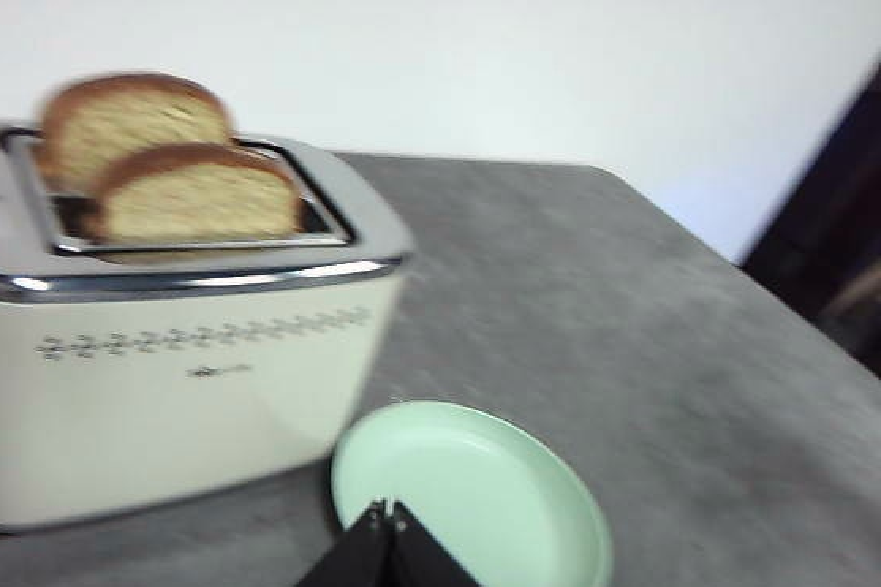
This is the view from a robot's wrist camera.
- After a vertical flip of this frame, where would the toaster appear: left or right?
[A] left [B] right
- [A] left
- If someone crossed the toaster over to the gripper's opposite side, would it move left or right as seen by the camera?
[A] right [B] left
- [A] right
